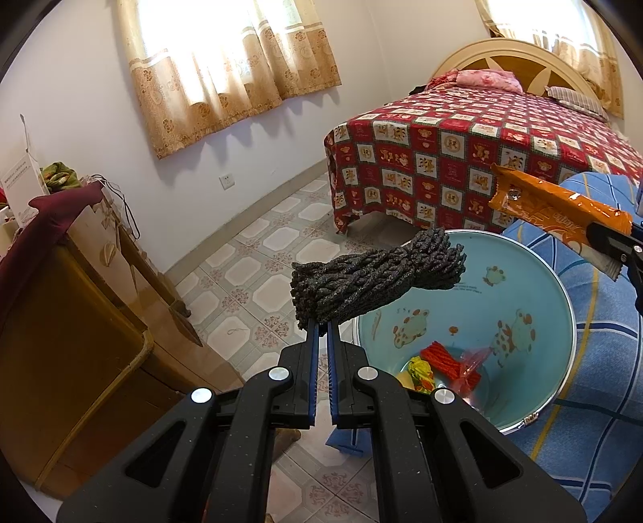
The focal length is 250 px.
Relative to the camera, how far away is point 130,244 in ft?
2.65

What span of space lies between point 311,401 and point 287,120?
6.136ft

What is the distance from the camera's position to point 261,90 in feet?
4.12

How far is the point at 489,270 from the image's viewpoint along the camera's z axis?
0.846 ft

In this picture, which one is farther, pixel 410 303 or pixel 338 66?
pixel 338 66

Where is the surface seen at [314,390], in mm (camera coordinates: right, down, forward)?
(-3, 41, 74)

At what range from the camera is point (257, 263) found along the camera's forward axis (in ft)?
4.33

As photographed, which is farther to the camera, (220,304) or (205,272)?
(205,272)

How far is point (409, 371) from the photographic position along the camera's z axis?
14.03 inches

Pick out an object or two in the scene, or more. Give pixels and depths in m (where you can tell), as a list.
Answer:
- light blue basin (563, 322)
- orange wrapper (551, 205)
- red quilt (461, 153): 0.611 m
- wooden dresser (60, 322)

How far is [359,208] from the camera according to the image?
105.6 centimetres

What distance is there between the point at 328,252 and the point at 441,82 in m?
1.78

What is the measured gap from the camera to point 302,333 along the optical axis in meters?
0.93

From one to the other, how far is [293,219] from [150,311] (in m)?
1.25

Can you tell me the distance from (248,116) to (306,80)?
59.4cm

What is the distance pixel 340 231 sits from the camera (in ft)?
4.19

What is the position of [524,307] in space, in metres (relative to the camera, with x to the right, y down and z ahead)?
(0.241, 0.051, 0.218)

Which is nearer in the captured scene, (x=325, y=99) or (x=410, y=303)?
(x=410, y=303)
